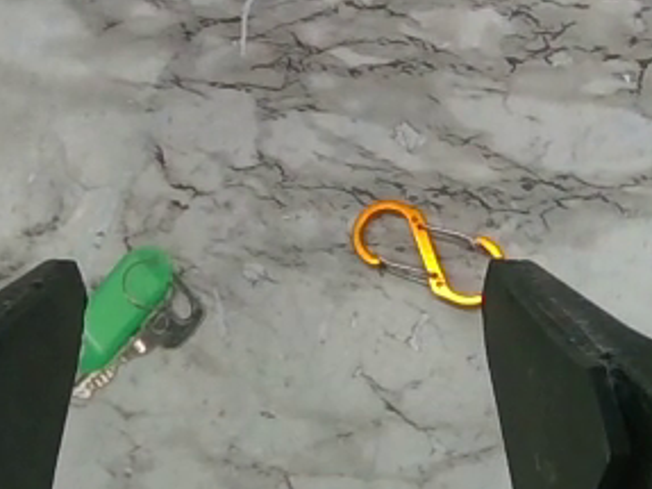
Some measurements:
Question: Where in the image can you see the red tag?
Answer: I can't find the red tag in this picture.

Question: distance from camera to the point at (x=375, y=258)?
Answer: Approx. 28.5 cm

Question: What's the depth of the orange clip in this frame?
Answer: Approx. 28.0 cm

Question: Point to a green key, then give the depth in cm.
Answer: (x=130, y=301), 30.1 cm

